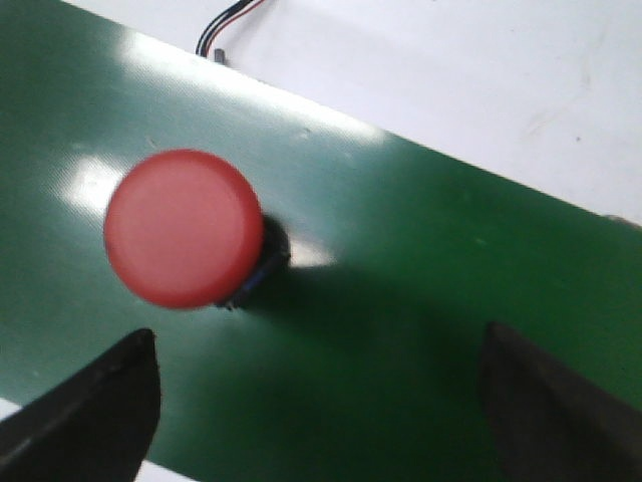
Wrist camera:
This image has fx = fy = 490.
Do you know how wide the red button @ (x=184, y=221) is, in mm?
It measures about 29 millimetres.
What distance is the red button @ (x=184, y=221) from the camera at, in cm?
9.0 centimetres or so.
